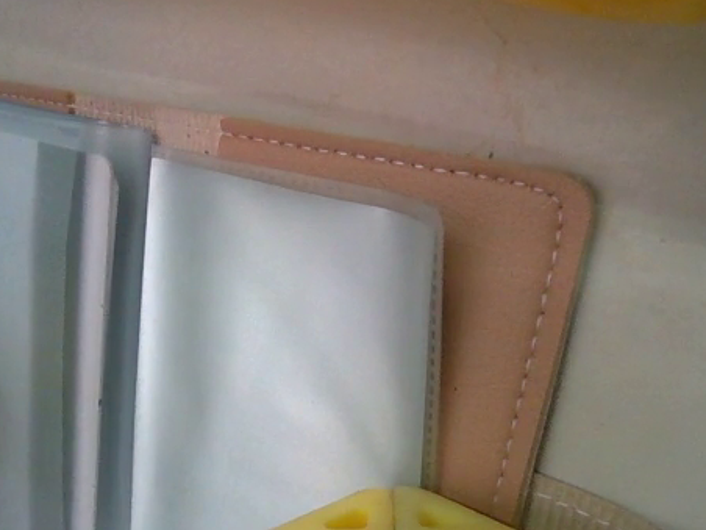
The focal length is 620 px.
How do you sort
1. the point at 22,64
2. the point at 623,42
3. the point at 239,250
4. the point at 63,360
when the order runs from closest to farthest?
the point at 623,42 → the point at 239,250 → the point at 63,360 → the point at 22,64

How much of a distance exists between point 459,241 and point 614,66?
0.097 ft

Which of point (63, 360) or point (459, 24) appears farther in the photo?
point (63, 360)

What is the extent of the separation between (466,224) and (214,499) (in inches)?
2.56

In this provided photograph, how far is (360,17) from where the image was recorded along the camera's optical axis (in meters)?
0.094

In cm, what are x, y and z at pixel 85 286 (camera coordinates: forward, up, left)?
(11.1, -0.4, 4.7)

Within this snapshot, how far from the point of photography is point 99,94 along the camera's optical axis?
0.417ft

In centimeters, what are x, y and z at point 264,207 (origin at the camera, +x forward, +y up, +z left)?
(9.3, 0.8, 1.3)

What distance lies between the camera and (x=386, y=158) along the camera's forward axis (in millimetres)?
93

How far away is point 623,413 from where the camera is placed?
78mm

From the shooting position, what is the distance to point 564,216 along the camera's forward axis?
7.9cm

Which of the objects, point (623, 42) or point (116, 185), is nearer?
point (623, 42)

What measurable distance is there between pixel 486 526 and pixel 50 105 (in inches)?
4.70

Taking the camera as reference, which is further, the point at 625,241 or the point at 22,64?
the point at 22,64

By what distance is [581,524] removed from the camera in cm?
8.2

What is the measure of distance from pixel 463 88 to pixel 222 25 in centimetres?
4.6

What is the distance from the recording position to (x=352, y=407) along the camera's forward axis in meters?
0.089

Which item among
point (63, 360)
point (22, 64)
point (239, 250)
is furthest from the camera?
point (22, 64)

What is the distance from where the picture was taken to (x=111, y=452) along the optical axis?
4.69 inches

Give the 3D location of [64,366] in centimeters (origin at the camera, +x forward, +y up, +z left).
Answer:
(11.7, -1.9, 5.4)

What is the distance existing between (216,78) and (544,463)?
83 mm

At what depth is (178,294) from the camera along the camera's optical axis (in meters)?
0.104
